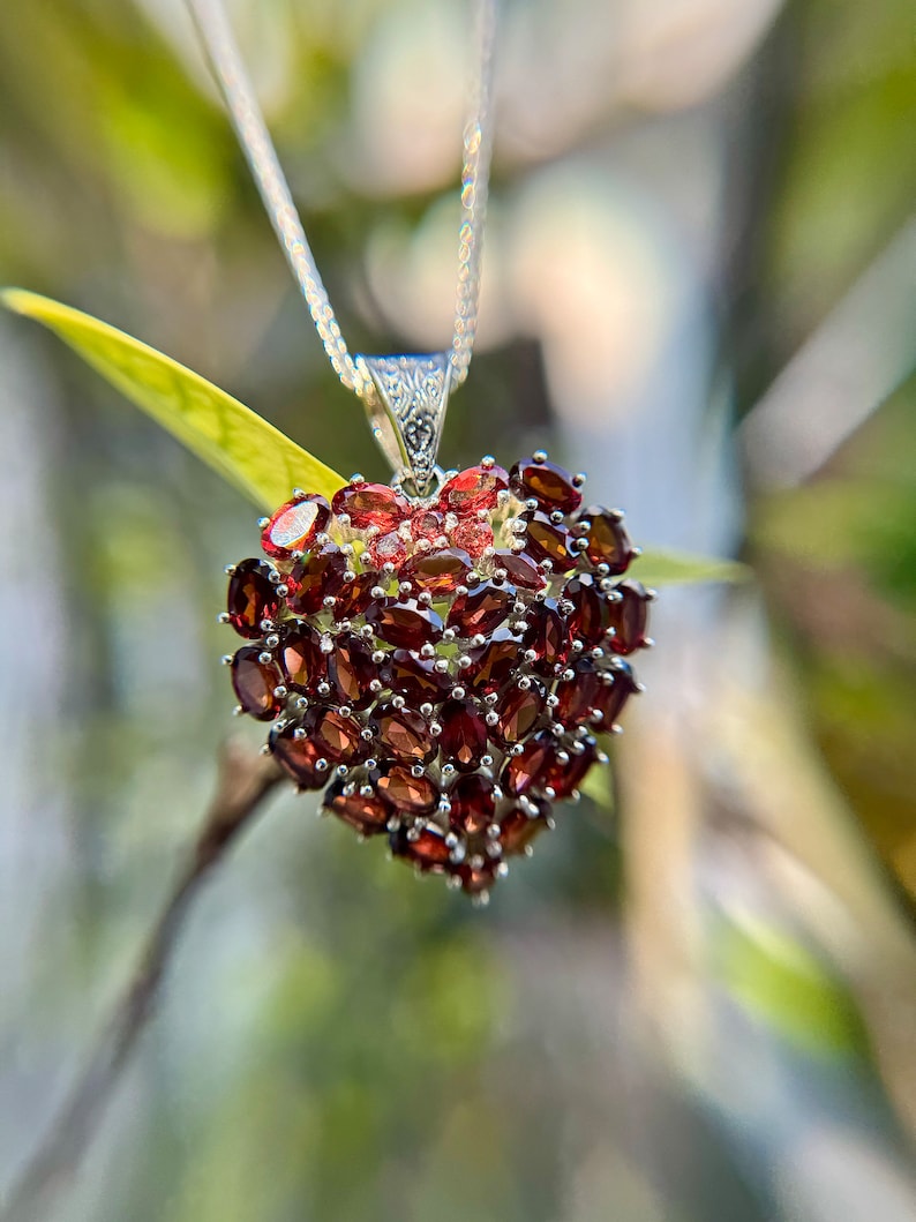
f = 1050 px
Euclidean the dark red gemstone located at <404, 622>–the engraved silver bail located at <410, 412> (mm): 18
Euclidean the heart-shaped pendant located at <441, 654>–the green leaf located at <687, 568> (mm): 22
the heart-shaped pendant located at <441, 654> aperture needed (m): 0.026
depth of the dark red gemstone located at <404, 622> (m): 0.062
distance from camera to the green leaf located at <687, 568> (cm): 7.7
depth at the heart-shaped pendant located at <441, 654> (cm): 6.5
